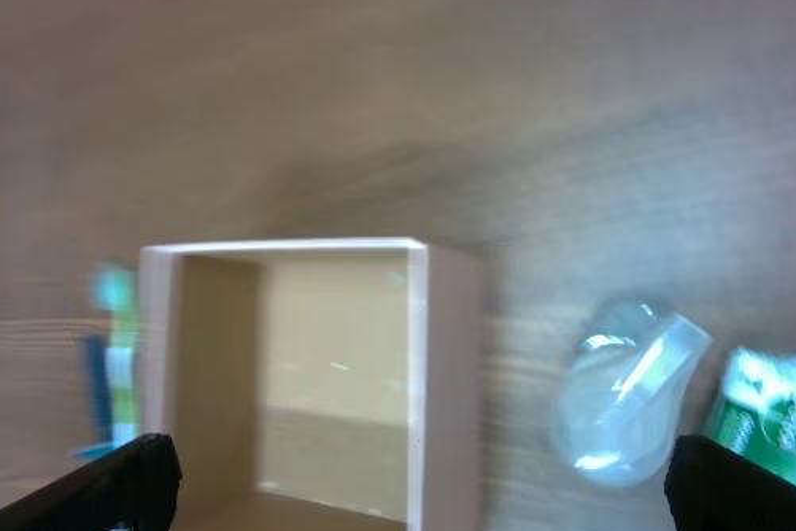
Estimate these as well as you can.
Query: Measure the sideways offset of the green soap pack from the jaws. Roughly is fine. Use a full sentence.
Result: I need to move sideways to line up with the green soap pack, and the move is 18 cm right.
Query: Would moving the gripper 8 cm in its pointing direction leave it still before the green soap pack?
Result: Yes.
